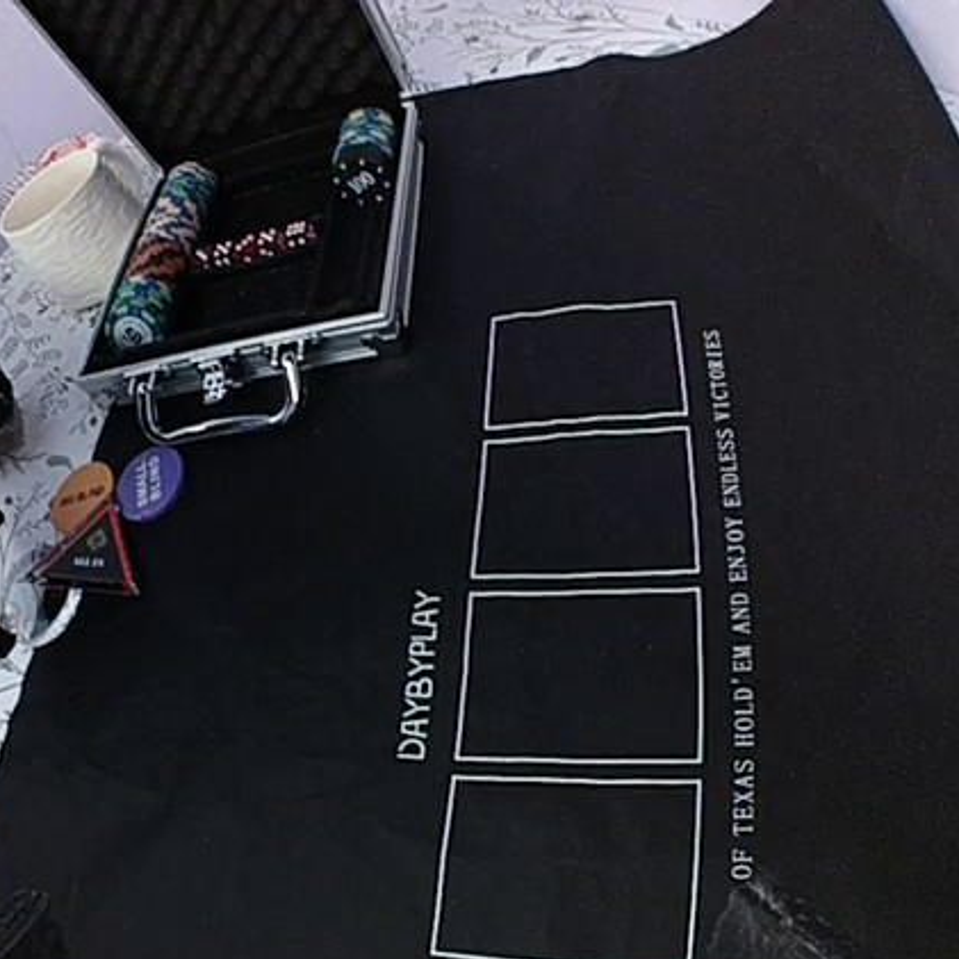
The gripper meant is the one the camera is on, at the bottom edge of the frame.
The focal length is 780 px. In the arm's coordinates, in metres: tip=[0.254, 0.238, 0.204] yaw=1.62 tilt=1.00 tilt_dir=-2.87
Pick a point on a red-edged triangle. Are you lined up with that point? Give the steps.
Red-edged triangle: at (92, 559)
Going straight down, the gripper lands at: (571, 933)
Offset right in the image ≈ -0.231 m
Offset up in the image ≈ 0.195 m
Image right, in the arm's axes = (cos(yaw), sin(yaw)) = (cos(1.62), sin(1.62)) = (-0.049, 0.999)
Image up, in the arm's axes = (-sin(yaw), cos(yaw)) = (-0.999, -0.049)
Move = offset right × image right + offset up × image up = -0.231 × (-0.049, 0.999) + 0.195 × (-0.999, -0.049) = (-0.183, -0.240) m
New position = tip + move = (0.254, 0.238) + (-0.183, -0.240) = (0.071, -0.002) m
Distance to move = √((-0.183)² + (-0.240)²) = 0.302 m
Lined up (within 0.02 m)? 0.302 ≥ 0.02, so no
